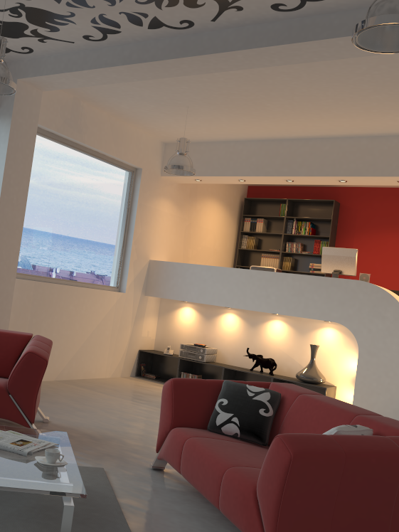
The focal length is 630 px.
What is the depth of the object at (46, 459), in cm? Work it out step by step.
Endpoints: (37, 462), (67, 462)
Real span ≈ 15.8 cm
Apparent span = 67 − 37 = 30 px
Depth = focal length × real span ÷ apparent span = 630 × 15.8 ÷ 30 = 331.8 cm
